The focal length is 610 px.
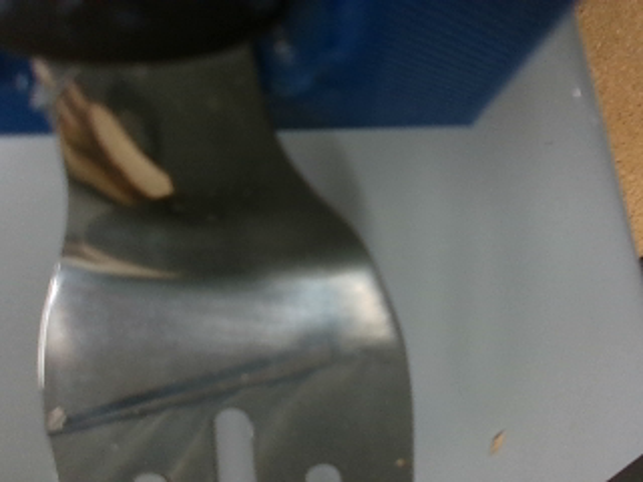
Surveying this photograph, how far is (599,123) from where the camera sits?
0.148 meters

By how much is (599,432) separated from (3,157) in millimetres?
167

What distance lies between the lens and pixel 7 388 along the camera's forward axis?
118 millimetres

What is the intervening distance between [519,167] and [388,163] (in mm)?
33

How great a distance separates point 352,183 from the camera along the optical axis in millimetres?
130

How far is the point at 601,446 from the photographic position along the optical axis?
18.0 centimetres

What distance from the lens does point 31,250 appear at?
0.369 ft

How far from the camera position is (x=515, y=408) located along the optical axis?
0.164 m

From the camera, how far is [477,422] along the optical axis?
0.161 m

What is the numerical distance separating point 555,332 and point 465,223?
44 mm

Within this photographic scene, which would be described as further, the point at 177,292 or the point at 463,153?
the point at 463,153

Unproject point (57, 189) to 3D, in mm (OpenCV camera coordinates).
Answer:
(-49, -9, 111)

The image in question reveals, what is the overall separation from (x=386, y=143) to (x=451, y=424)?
76mm

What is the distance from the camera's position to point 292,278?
85mm

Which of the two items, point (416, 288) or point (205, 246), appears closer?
point (205, 246)

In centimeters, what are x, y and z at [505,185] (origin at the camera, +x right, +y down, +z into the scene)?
(4.0, -1.2, 14.3)

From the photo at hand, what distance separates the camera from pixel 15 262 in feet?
0.368

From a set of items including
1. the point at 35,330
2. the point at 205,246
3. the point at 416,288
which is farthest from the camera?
the point at 416,288

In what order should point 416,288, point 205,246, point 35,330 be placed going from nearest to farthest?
1. point 205,246
2. point 35,330
3. point 416,288

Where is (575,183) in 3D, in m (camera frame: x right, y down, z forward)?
(0.059, -0.013, 0.150)

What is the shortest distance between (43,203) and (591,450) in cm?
15.9

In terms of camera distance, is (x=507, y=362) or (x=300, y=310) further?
(x=507, y=362)

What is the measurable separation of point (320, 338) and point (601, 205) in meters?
0.099
